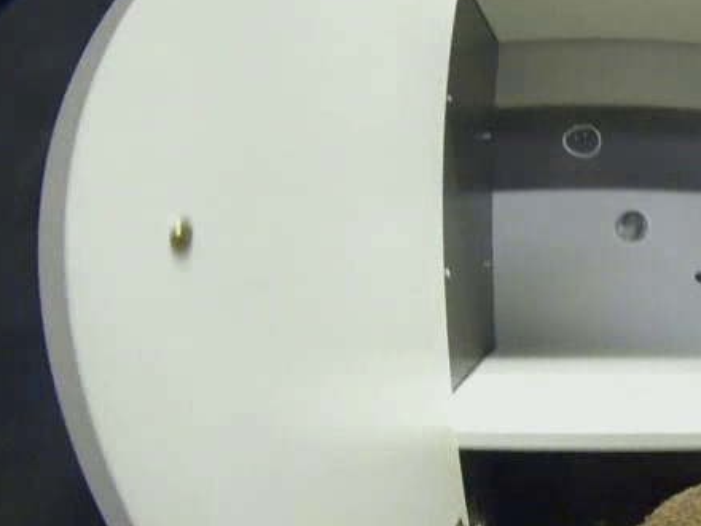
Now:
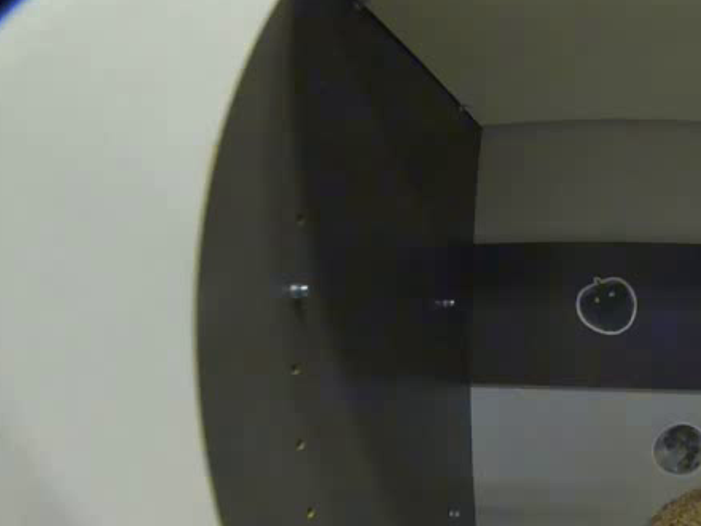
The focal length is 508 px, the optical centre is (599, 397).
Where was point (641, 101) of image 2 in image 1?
[604, 23]
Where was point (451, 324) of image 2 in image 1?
[487, 147]
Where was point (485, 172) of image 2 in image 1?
[502, 64]
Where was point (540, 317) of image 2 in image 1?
[539, 149]
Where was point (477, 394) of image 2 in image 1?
[496, 196]
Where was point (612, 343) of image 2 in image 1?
[585, 163]
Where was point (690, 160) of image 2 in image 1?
[634, 57]
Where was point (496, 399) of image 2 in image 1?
[508, 198]
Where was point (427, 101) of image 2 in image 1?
[482, 20]
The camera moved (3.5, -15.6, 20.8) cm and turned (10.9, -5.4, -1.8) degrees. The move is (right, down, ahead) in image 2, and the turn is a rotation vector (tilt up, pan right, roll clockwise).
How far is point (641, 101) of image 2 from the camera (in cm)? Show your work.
Same point in image 1: (604, 23)
Lens distortion: too large to triangulate
Depth by eye: about 30.1 cm
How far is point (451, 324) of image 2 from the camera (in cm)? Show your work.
Same point in image 1: (487, 147)
Lens distortion: too large to triangulate
Depth by eye: about 32.9 cm
